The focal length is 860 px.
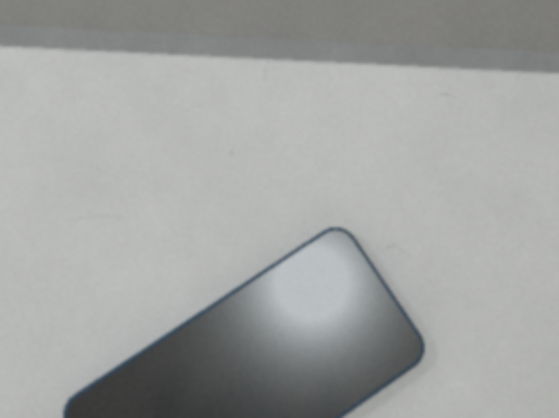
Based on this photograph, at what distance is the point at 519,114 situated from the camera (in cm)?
43.2

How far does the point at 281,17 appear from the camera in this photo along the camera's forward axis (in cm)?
125.0

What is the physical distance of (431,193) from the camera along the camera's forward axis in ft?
1.388

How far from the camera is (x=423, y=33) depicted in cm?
129.0

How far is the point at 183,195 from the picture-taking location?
0.418 m

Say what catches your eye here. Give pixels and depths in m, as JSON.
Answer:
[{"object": "phone", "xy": [240, 386], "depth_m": 0.395}]

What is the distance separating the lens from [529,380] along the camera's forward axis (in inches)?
16.07

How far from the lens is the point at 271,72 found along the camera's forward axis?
1.416 feet

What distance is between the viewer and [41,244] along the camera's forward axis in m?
0.412
